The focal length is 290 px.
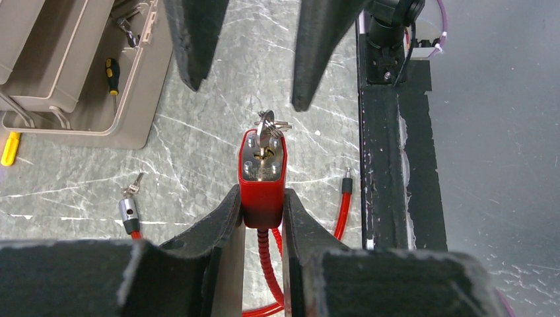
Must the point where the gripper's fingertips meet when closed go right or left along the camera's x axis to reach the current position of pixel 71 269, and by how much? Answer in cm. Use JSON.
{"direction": "left", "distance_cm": 1.8}

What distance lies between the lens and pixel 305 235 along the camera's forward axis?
3.31 inches

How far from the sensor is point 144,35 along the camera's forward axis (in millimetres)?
497

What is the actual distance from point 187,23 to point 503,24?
0.66m

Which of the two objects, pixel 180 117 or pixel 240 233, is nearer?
pixel 240 233

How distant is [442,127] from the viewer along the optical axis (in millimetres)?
483

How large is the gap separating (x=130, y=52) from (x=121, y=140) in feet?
0.52

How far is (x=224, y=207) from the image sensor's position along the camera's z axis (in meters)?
0.11

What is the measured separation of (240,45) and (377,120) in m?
0.32

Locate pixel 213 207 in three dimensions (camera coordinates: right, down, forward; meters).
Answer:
(-0.114, 0.081, 0.494)

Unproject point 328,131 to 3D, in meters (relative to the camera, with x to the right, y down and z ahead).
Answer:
(0.088, -0.052, 0.512)

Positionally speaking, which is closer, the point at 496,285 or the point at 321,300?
the point at 321,300

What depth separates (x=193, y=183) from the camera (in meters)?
0.51

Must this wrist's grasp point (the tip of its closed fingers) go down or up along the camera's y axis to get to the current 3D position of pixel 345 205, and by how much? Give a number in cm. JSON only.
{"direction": "down", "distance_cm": 5.5}

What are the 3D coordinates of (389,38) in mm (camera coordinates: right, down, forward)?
(200, -221, 515)

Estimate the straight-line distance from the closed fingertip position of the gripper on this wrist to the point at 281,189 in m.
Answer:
0.04

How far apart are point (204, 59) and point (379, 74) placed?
47.7 cm

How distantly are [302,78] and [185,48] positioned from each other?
44mm

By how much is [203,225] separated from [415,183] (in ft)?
1.45

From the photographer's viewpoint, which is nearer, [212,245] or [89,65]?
[212,245]

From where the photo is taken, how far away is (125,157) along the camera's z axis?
21.63 inches

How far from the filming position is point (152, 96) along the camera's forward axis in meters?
0.55

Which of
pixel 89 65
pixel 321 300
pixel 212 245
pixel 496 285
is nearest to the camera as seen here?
pixel 321 300

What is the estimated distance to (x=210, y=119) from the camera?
0.55m

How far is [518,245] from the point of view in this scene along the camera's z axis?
0.41m

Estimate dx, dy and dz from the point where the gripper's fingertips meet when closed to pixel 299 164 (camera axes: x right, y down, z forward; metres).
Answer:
(0.041, -0.011, 0.350)

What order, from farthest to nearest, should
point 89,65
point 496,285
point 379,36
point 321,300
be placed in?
point 379,36, point 89,65, point 496,285, point 321,300
